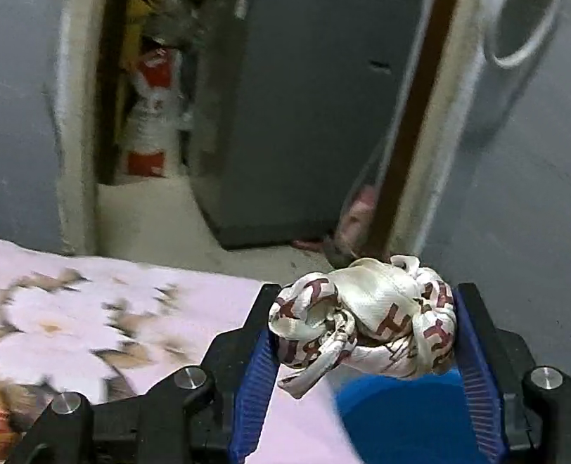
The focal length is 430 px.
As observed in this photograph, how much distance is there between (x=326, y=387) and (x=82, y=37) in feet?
1.89

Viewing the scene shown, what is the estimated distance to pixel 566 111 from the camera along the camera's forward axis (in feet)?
2.15

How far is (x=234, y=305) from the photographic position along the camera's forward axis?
13.81 inches

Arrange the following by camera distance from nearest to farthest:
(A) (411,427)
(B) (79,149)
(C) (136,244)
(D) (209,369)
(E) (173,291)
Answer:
1. (D) (209,369)
2. (E) (173,291)
3. (A) (411,427)
4. (B) (79,149)
5. (C) (136,244)

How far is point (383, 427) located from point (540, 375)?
44.7 cm

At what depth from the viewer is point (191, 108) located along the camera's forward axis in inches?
61.91

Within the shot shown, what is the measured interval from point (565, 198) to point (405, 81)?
652 mm

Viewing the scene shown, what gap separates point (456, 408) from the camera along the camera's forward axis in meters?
0.44

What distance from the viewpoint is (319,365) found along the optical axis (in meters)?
0.11

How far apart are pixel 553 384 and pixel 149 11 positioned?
1.61 meters

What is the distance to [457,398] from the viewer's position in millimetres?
437

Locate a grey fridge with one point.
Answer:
[306, 91]

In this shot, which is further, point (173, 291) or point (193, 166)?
point (193, 166)

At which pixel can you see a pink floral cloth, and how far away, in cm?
(10, 344), 25.5 cm

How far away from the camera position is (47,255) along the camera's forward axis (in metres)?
0.35

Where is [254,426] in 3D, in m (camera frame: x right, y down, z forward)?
(-0.008, 0.041, 0.085)

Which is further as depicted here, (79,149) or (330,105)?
(330,105)

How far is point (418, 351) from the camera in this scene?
102 mm

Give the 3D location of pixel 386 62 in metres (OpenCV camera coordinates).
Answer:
(0.275, -0.475, 1.122)
